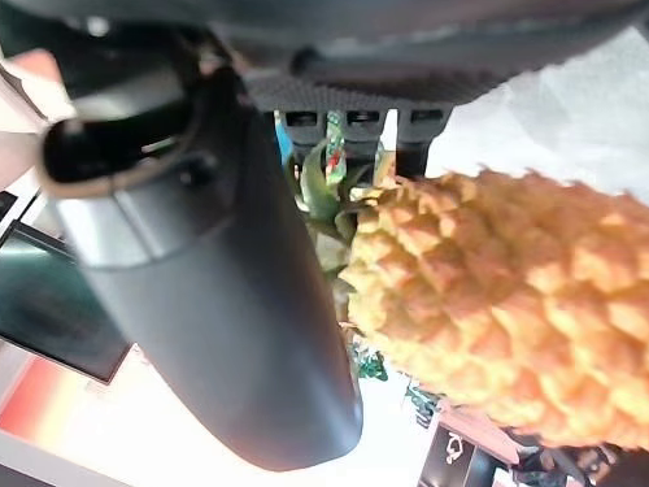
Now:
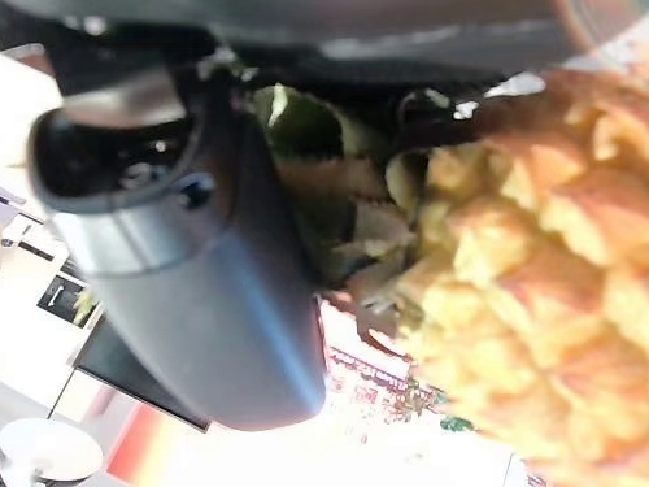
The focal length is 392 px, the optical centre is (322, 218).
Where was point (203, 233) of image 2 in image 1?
moved
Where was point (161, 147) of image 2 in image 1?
moved
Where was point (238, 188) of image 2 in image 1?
on the gripper
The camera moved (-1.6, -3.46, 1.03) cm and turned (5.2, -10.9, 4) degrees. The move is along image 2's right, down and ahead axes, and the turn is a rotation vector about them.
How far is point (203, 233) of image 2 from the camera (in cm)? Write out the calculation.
Match in image 1: it moved, so can't triangulate
Estimated depth ~ 6.0 cm
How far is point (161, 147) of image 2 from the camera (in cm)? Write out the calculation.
Match in image 1: it moved, so can't triangulate
Estimated depth ~ 6.1 cm
